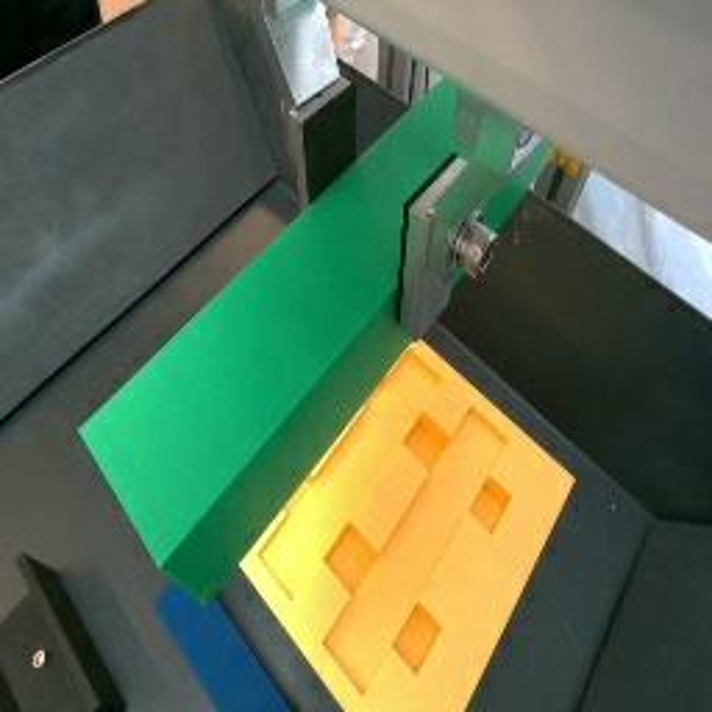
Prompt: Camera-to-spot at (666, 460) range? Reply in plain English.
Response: It's about 37.7 centimetres away.

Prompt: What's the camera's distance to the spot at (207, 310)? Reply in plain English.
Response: Maybe 12.3 centimetres.

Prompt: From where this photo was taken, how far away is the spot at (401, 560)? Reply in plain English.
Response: Around 35.9 centimetres.

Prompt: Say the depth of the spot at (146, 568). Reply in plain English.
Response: Depth: 39.6 centimetres.

